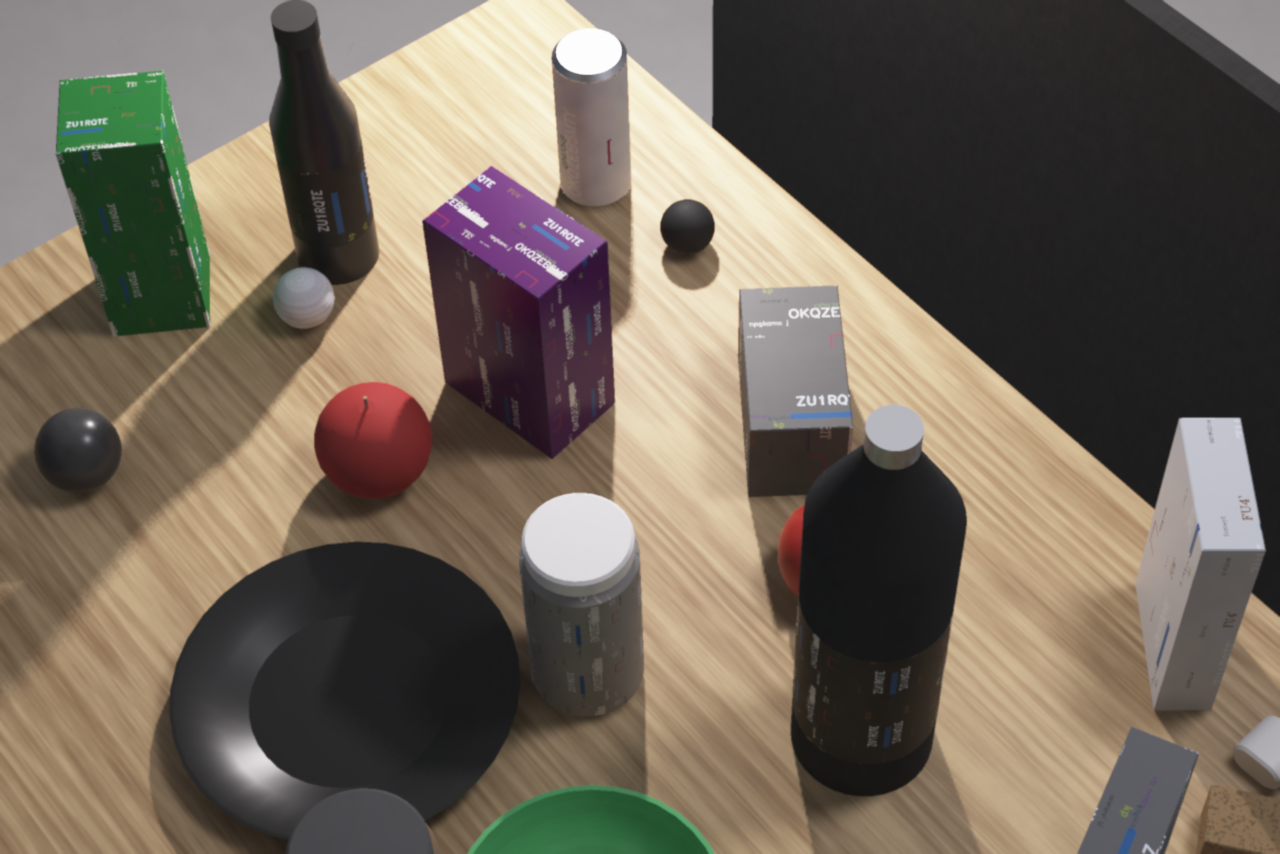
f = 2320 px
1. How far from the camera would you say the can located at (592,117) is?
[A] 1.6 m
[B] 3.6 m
[A] 1.6 m
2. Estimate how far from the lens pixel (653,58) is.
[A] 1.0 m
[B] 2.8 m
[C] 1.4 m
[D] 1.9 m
[B] 2.8 m
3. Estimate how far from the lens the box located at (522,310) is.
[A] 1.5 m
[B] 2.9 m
[A] 1.5 m
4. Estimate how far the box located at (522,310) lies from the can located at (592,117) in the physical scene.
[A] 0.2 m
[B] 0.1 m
[A] 0.2 m
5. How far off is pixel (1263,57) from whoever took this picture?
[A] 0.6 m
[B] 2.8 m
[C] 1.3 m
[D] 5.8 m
[B] 2.8 m
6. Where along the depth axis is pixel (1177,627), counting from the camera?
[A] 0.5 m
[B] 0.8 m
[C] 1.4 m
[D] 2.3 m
[C] 1.4 m
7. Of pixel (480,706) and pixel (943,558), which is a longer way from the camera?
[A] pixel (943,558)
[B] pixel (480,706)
[B] pixel (480,706)
